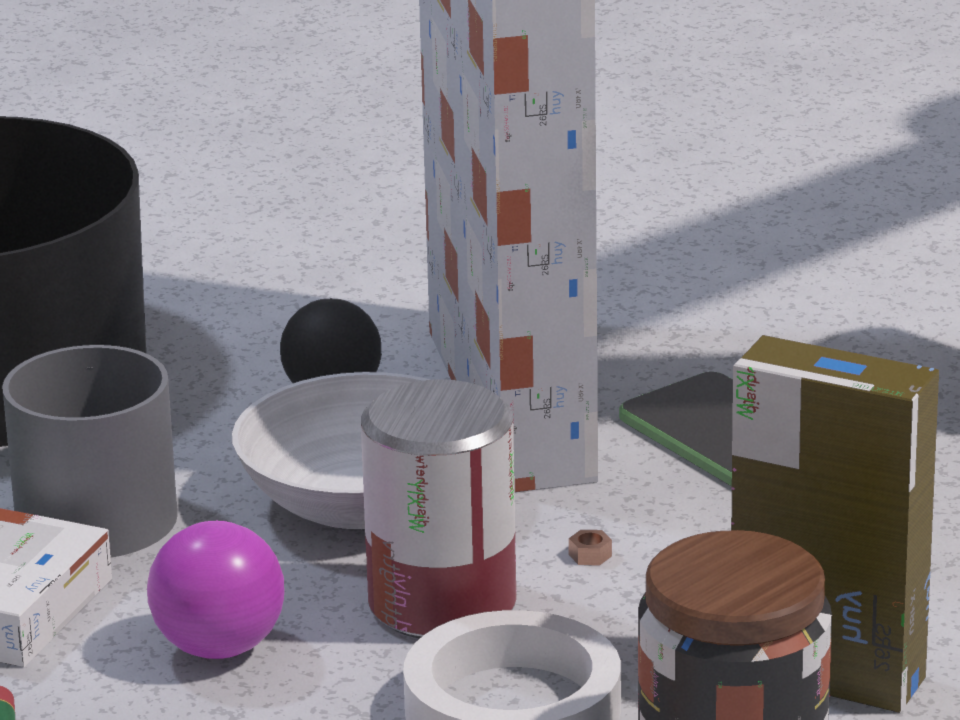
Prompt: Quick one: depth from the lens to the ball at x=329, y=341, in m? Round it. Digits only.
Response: 1.9

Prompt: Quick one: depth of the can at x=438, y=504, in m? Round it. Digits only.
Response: 1.7

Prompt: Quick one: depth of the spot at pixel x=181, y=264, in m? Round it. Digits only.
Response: 2.1

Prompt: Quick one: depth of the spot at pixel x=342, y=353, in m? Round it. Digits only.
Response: 1.9

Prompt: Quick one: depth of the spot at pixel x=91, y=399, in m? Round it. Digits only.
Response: 1.8

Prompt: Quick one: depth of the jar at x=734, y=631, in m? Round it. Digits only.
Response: 1.5

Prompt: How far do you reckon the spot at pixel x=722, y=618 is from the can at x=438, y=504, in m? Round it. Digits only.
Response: 0.2

